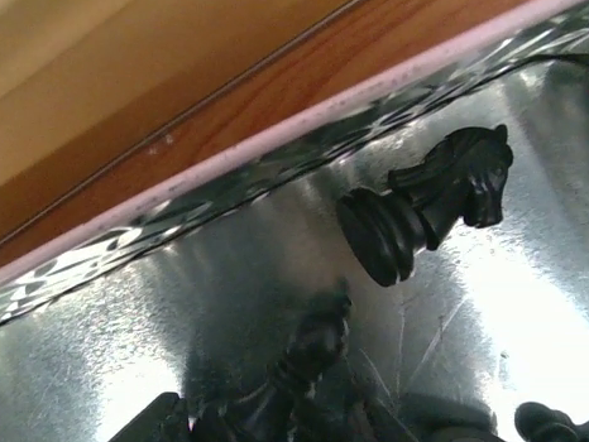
Operator: Say which is nearer to the lens: the spot at pixel [8, 158] or the spot at pixel [405, 34].
Robot: the spot at pixel [8, 158]
Operator: What depth would a depth sensor at the camera report for the spot at pixel [293, 18], in metres?
Robot: 0.088 m
Operator: how far the spot at pixel [293, 18] from the spot at pixel [168, 366]
(Unit: metres)
Robot: 0.072 m
Operator: What's the range from the camera to the spot at pixel [507, 354], in metres?
Robot: 0.094 m
Operator: So how far is the spot at pixel [8, 158] from the spot at pixel [405, 34], in metres?
Robot: 0.073 m
Operator: Along the viewing direction, how far away is the spot at pixel [149, 356], in metres?
Robot: 0.101 m
